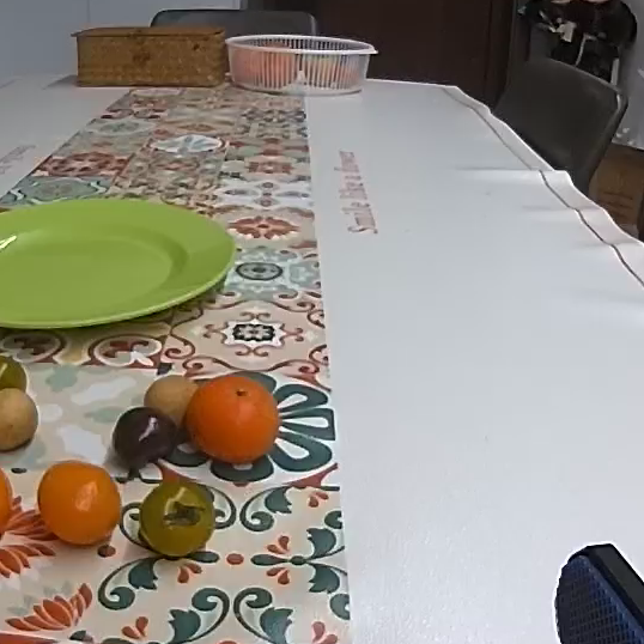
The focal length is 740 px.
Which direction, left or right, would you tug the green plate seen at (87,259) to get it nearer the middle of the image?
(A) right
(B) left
A

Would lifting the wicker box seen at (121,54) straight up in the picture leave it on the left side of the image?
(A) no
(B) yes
B

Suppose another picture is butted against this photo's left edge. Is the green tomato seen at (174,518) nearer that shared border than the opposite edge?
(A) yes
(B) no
A

